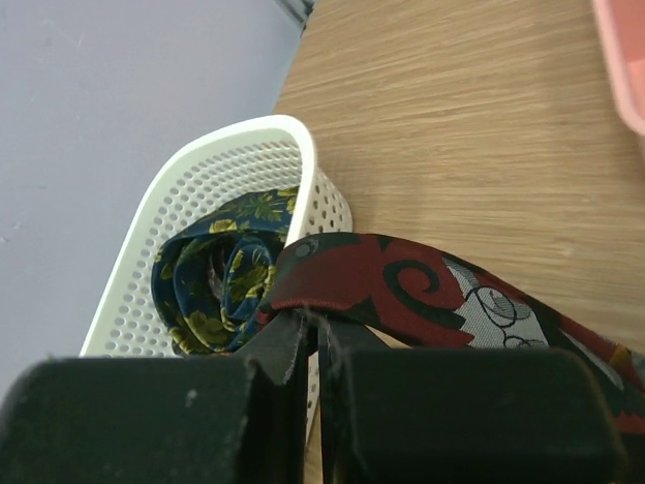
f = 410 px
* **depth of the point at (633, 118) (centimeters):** 15
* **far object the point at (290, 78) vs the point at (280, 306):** point at (290, 78)
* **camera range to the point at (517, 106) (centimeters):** 28
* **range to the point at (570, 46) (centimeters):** 27
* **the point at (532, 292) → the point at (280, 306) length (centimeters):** 17
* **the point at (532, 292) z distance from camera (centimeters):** 23
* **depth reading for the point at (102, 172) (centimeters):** 42
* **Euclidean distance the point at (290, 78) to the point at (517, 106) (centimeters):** 29
